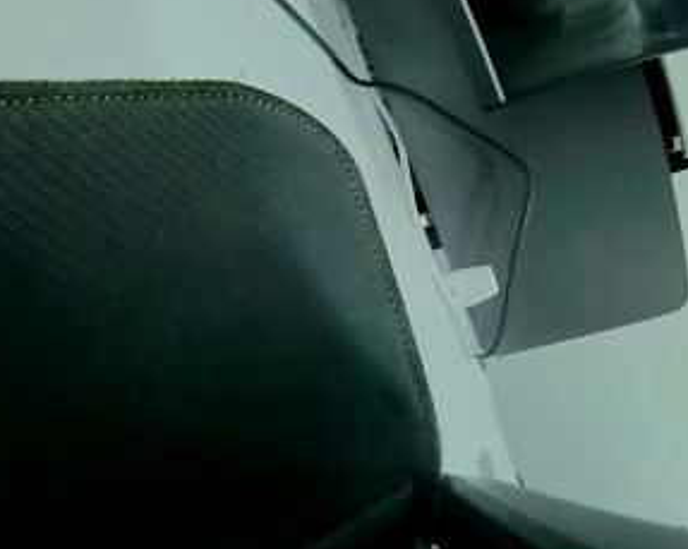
what depth is point <511, 468> at
1. 226 millimetres
2. 116 millimetres
3. 850 millimetres
4. 438 millimetres
Answer: 4.
Tell me the distance between the camera and point <502, 303>.
1. 254 millimetres
2. 361 millimetres
Answer: 2.
Point <605, 451> or point <435, 214>: which one is farther away from the camera?
1. point <435, 214>
2. point <605, 451>
Answer: 2.
Now find how far point <605, 451> is from point <634, 300>.
1. 575 millimetres
2. 827 millimetres
Answer: 1.
I wonder if point <487, 454> is further away from the camera than point <634, 300>.
1. No
2. Yes
Answer: 2.
What's the depth to point <542, 22>?
1. 90 millimetres
2. 178 millimetres
Answer: 2.
